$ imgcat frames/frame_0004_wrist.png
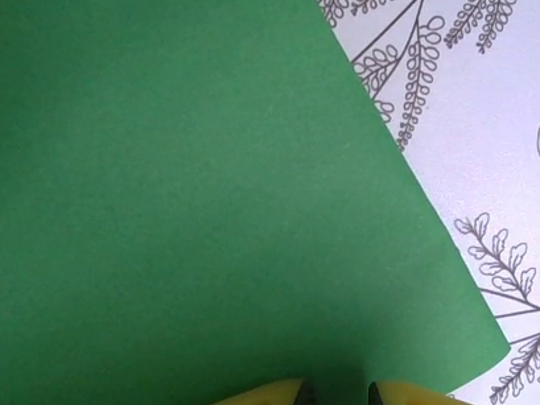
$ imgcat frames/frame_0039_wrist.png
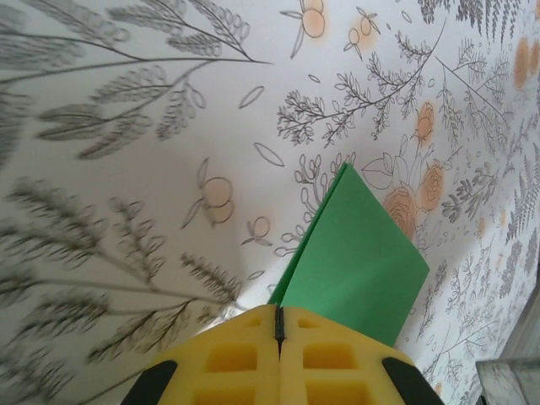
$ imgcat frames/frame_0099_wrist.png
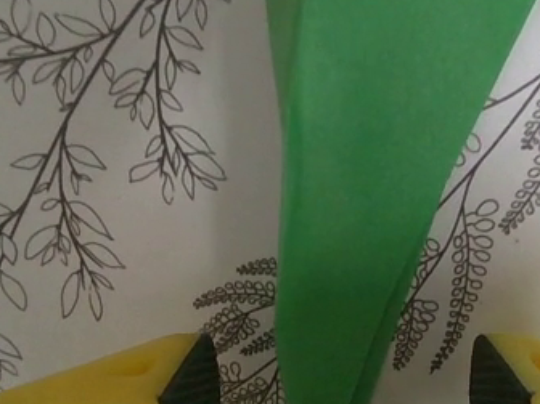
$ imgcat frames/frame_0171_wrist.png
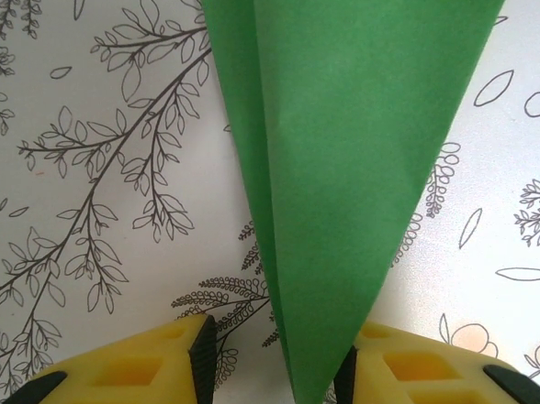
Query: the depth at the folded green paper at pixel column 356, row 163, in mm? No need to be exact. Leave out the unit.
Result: 78
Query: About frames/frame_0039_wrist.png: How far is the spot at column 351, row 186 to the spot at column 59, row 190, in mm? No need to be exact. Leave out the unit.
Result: 102
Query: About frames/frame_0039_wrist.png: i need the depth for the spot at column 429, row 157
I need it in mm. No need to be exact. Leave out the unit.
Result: 181
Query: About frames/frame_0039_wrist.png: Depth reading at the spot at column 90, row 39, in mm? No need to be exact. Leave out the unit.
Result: 68
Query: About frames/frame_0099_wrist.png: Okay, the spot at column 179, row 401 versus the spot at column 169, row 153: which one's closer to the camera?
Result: spot at column 179, row 401
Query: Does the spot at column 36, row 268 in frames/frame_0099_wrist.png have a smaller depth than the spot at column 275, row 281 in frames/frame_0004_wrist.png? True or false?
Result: False
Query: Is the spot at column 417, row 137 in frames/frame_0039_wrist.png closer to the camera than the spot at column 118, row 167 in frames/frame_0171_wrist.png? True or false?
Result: False
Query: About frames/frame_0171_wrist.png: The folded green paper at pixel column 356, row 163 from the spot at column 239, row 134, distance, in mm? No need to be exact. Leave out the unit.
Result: 28
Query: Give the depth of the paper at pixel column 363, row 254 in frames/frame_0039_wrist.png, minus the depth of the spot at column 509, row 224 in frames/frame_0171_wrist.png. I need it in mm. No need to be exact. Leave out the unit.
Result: 59
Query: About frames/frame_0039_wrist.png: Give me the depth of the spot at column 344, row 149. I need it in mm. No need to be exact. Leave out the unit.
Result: 129
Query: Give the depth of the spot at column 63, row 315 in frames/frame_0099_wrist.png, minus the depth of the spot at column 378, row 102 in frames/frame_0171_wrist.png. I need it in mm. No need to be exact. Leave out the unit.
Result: 33
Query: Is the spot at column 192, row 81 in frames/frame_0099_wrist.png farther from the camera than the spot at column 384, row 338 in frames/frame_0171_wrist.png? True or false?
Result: True
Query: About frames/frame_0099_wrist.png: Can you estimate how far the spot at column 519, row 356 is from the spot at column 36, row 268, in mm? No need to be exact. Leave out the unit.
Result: 77
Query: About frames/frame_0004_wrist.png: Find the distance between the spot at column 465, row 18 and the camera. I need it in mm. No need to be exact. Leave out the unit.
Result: 92
